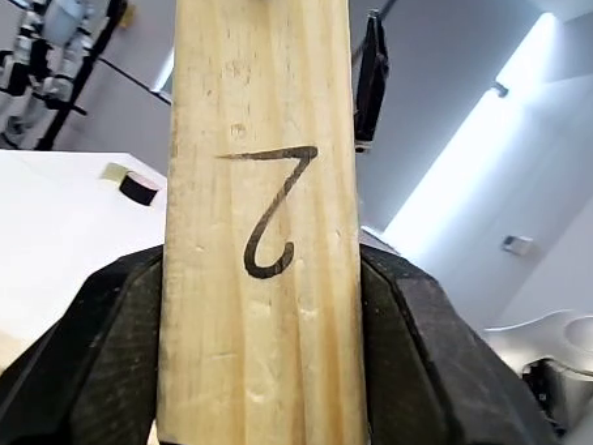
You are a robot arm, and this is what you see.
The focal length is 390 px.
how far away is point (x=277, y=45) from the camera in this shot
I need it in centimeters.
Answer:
9.3
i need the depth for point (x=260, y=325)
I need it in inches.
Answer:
3.1
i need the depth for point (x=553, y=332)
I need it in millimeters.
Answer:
312
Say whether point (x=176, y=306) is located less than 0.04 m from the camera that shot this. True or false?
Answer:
False.
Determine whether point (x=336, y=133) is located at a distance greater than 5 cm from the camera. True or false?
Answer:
True.
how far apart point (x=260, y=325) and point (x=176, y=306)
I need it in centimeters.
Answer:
1.8
